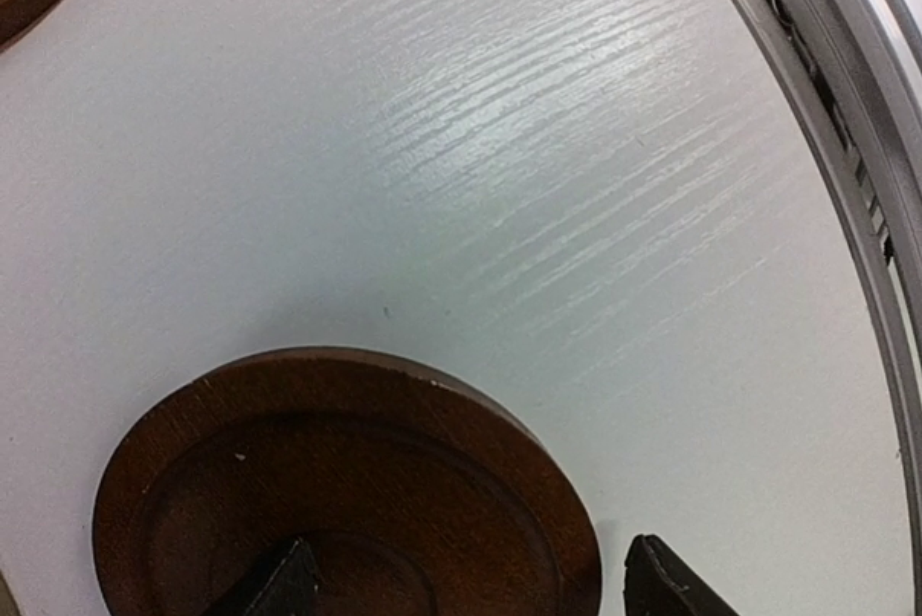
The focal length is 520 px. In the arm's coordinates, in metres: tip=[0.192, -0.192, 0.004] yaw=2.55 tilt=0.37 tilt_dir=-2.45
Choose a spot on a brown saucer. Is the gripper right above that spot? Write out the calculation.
Brown saucer: pixel (449, 534)
Going straight down, the gripper lands at: (472, 565)
Error right in the image ≈ -0.004 m
Error up in the image ≈ 0.008 m
Image right, in the arm's axes = (cos(yaw), sin(yaw)) = (cos(2.55), sin(2.55)) = (-0.830, 0.558)
Image up, in the arm's axes = (-sin(yaw), cos(yaw)) = (-0.558, -0.830)
Move = error right · image right + error up · image up = -0.004 · (-0.830, 0.558) + 0.008 · (-0.558, -0.830) = (-0.001, -0.009) m
Target = tip + move = (0.192, -0.192) + (-0.001, -0.009) = (0.191, -0.201) m
Distance to move = √((-0.001)² + (-0.009)²) = 0.009 m
Lined up (within 0.02 m)? 0.009 < 0.02, so yes
